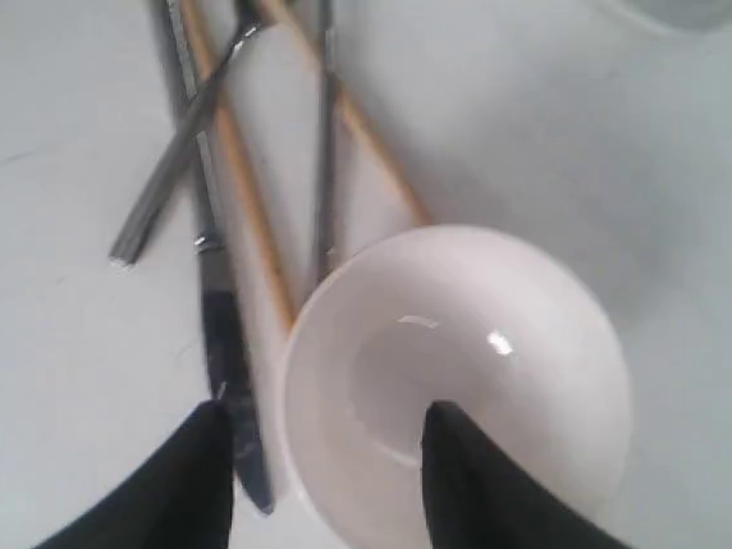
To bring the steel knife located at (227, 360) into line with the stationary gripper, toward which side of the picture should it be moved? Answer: right
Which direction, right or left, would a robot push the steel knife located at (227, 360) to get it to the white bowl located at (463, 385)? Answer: right
